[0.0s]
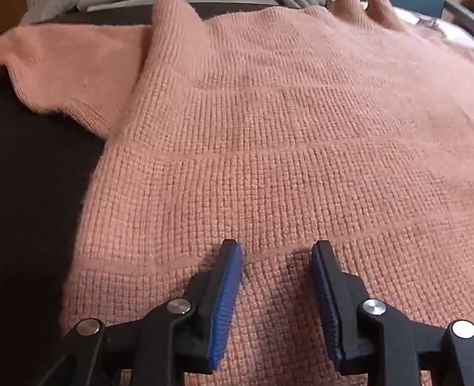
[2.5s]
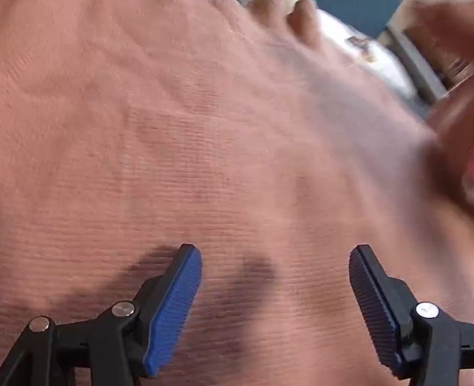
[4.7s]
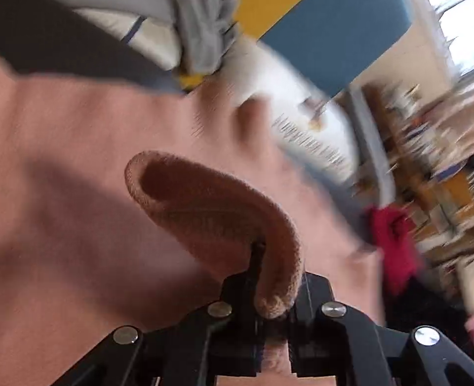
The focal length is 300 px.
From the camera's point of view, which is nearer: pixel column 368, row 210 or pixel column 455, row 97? Pixel column 368, row 210, by the look of it.
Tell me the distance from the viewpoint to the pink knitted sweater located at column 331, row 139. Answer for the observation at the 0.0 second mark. 17.4 centimeters.
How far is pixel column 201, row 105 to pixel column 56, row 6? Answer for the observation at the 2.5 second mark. approx 12.9 centimeters
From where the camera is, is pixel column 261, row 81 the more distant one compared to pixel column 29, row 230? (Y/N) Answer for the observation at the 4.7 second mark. Y
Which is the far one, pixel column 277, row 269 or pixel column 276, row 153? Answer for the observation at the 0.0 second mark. I'd go with pixel column 276, row 153.
